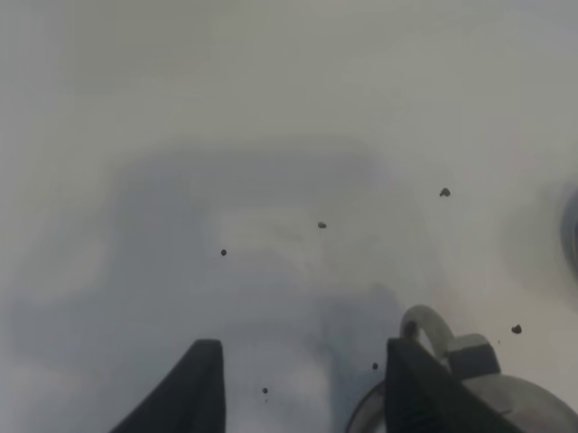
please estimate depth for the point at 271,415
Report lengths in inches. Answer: roughly 11.4 in
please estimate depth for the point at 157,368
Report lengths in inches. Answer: roughly 11.6 in
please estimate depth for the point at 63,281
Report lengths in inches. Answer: roughly 12.3 in
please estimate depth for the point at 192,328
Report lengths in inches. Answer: roughly 12.0 in
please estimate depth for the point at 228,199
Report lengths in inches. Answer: roughly 13.2 in
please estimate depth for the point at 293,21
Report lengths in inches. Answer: roughly 15.2 in
